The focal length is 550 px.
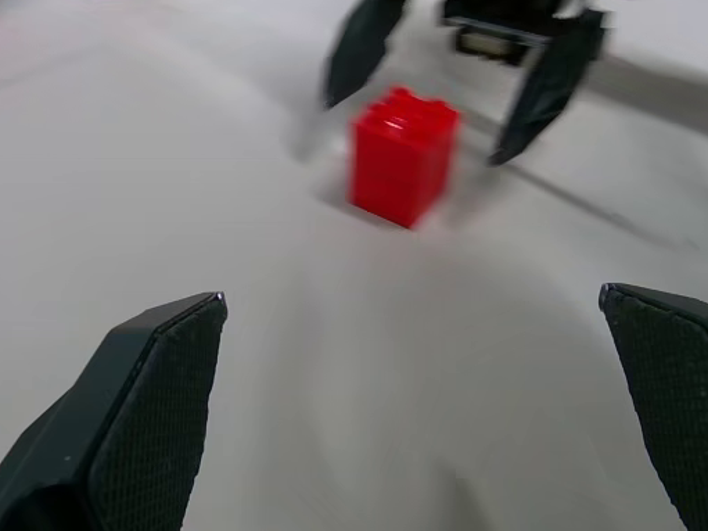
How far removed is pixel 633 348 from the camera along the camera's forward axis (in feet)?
0.30

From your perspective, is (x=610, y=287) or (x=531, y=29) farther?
(x=531, y=29)

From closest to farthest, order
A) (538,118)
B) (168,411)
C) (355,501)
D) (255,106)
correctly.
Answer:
(168,411) < (355,501) < (538,118) < (255,106)

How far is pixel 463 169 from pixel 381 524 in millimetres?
162

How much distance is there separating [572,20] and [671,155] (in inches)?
3.63

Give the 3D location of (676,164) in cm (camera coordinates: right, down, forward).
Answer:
(15.5, -4.9, 25.7)

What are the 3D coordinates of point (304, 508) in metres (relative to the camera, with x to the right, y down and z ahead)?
(-0.012, 0.060, 0.132)

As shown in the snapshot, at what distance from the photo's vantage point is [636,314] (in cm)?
8.9

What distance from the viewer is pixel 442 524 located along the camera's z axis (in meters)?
0.13

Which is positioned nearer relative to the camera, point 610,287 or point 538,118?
point 610,287

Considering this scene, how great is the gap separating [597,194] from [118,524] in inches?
9.07

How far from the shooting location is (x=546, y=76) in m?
0.20

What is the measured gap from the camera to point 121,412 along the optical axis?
0.06 m

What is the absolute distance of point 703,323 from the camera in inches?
2.86

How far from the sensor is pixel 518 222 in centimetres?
22.3

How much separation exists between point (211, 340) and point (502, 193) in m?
0.17

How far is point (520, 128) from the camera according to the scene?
0.20m

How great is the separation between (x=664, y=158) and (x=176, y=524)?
269mm

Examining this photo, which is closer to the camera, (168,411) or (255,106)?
(168,411)

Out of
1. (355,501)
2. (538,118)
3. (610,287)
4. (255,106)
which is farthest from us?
(255,106)

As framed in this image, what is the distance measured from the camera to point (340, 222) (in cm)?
21.8

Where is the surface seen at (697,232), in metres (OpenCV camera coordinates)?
(0.143, -0.014, 0.223)

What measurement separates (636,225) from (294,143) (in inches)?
6.03
